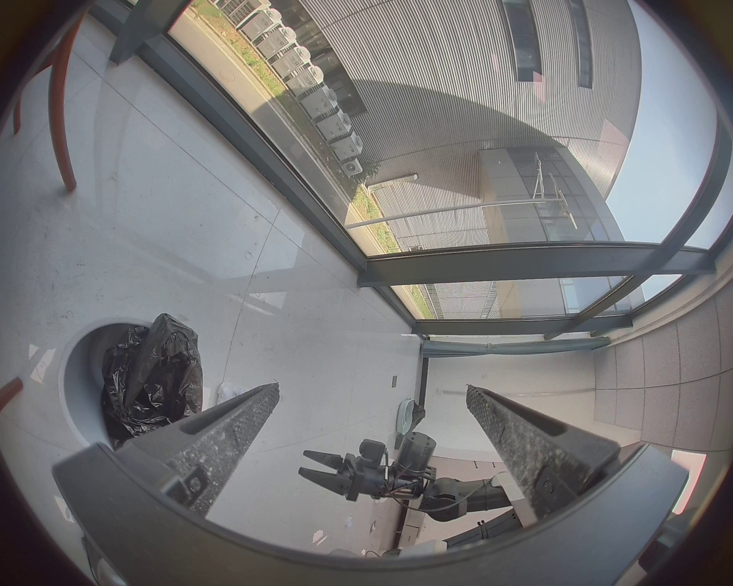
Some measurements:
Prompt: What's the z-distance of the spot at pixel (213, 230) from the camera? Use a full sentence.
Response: The z-distance from the camera to the spot at pixel (213, 230) is 482 mm.

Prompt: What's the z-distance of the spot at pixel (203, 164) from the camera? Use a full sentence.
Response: Looking through the camera, the spot at pixel (203, 164) is about 420 mm away.

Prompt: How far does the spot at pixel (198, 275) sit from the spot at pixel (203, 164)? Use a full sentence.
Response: The straight-line distance between the spot at pixel (203, 164) and the spot at pixel (198, 275) is 340 mm.

